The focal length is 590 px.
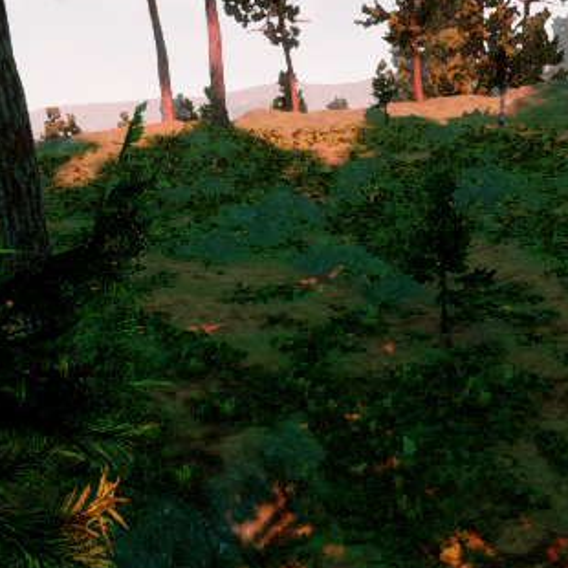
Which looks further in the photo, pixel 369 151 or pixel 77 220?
pixel 369 151

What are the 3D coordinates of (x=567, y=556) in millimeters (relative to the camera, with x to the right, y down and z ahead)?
(3318, 3184, 6606)

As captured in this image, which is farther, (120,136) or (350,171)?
(120,136)

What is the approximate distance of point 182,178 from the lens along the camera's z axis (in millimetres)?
26745

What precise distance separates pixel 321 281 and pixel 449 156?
493 inches

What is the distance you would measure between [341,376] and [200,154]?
793 inches

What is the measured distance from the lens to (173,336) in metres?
12.6

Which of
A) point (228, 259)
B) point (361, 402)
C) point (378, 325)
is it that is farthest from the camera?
point (228, 259)

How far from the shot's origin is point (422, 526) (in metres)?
7.29

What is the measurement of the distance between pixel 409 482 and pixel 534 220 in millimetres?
14369

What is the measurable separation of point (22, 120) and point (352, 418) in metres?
6.71

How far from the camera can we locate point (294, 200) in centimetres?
2184

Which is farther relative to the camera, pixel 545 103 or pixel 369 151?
pixel 545 103

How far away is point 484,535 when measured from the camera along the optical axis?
6.91 metres

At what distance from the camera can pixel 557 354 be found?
11512 millimetres

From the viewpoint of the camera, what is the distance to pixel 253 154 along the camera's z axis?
28.6 metres

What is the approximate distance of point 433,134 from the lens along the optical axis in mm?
33580

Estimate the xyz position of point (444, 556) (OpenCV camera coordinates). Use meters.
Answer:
(1.88, 3.18, 6.66)

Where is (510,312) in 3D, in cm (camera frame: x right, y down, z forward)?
(543, 69, 1376)

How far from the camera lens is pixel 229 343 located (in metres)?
12.8

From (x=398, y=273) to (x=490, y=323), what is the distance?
3.14 m

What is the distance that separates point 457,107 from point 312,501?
43.0m

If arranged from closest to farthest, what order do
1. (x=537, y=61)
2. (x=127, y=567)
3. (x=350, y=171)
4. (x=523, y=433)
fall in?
(x=127, y=567)
(x=523, y=433)
(x=350, y=171)
(x=537, y=61)
